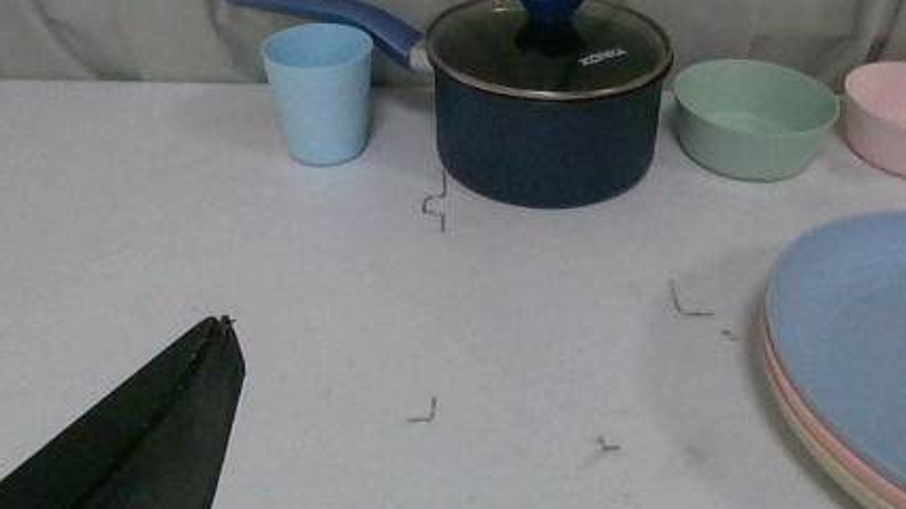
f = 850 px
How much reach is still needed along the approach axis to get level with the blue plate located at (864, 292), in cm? 29.4
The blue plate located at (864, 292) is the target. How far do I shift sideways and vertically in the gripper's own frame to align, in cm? 20.1 right; 24.1 down
